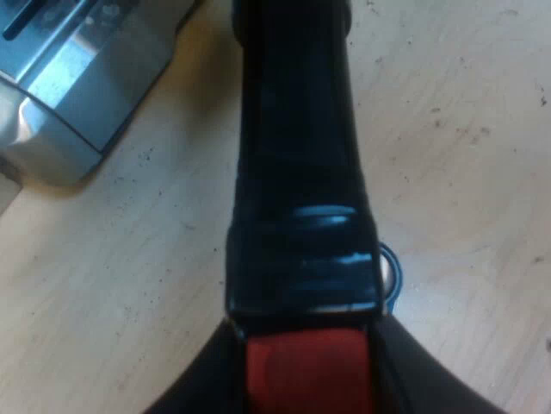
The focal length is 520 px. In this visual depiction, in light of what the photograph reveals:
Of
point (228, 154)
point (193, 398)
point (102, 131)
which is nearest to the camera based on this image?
point (193, 398)

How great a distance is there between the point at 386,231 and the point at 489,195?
0.177ft

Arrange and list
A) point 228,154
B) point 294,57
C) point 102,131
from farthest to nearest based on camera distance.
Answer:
point 228,154 → point 102,131 → point 294,57

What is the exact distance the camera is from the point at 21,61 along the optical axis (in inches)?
7.66

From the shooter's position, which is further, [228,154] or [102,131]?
[228,154]

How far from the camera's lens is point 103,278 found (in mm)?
235

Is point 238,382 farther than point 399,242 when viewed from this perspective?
No

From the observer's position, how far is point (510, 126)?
263 millimetres

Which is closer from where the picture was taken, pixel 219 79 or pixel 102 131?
pixel 102 131

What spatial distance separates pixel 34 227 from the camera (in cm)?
23.8

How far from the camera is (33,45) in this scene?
0.645ft

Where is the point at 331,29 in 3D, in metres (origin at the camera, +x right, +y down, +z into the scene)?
(0.010, -0.040, 0.110)

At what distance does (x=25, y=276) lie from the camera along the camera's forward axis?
233 millimetres

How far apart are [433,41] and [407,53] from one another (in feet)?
0.051

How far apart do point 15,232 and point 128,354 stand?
75 millimetres

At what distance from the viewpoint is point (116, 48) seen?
208 millimetres

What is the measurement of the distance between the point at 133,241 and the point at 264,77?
15.3cm

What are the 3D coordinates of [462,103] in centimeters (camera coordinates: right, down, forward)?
(9.1, -5.8, 26.4)

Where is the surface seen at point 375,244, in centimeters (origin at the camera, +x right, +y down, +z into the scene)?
(1.6, 0.4, 9.1)

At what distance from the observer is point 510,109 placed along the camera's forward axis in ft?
0.870

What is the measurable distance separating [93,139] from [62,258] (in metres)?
0.057

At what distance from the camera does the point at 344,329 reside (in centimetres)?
8.6
